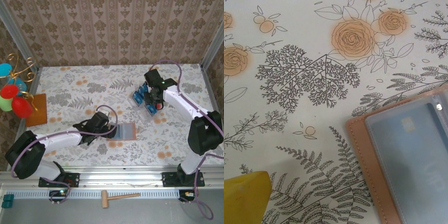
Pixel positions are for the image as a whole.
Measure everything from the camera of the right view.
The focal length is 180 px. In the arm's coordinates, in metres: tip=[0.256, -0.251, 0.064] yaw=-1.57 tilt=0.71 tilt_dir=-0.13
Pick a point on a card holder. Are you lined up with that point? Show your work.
Card holder: at (411, 154)
Going straight down, the gripper lands at: (354, 172)
Gap right in the picture ≈ 0.044 m
Gap up in the picture ≈ 0.013 m
Picture right, in the arm's axes = (cos(yaw), sin(yaw)) = (cos(-1.57), sin(-1.57)) = (0.001, -1.000)
Picture up, in the arm's axes = (-sin(yaw), cos(yaw)) = (1.000, 0.001)
Move = gap right × picture right + gap up × picture up = 0.044 × (0.001, -1.000) + 0.013 × (1.000, 0.001) = (0.013, -0.044) m
Target = tip + move = (0.256, -0.251) + (0.013, -0.044) = (0.269, -0.295) m
Distance to move = √(0.013² + (-0.044)²) = 0.046 m
Lined up (within 0.02 m)? 0.046 ≥ 0.02, so no
